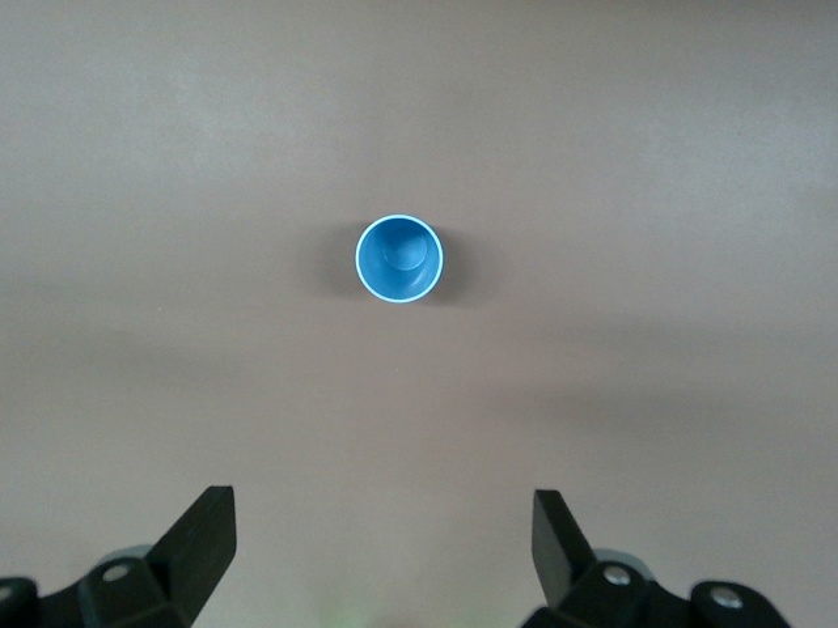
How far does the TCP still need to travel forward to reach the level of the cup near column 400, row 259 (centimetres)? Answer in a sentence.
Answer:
Looking down the gripper's axis, the fingertips are behind the cup near column 400, row 259 by 41 cm.
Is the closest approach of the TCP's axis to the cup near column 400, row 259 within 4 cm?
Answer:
no
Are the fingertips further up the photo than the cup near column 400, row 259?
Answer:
No.
